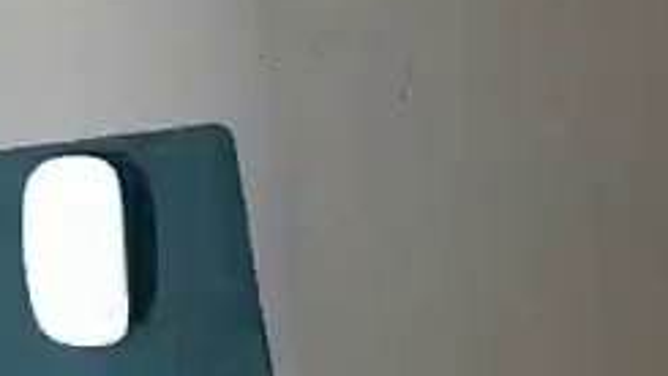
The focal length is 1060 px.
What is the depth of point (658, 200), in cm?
60.9
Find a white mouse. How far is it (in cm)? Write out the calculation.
Pixel: (77, 238)
Endpoints: (69, 156), (80, 346)
Apparent size = √((80 - 69)² + (346 - 156)²) = 190 px
Actual size ≈ 11.2 cm
Depth = focal length · actual size / apparent size = 1060 · 11.2 / 190 = 62.5 cm
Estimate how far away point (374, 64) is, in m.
0.60
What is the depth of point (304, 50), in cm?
60.4
